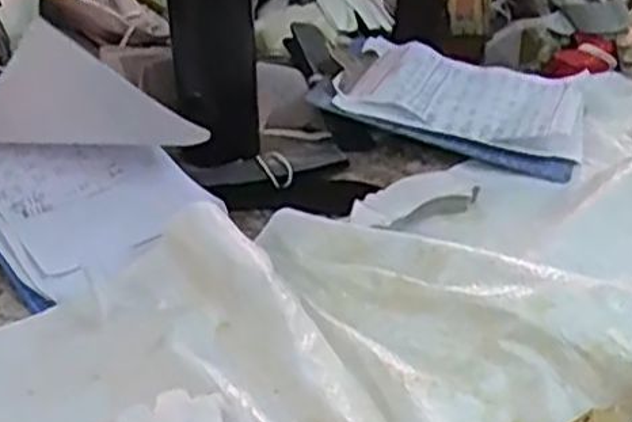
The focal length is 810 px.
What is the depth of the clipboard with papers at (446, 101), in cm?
69.3
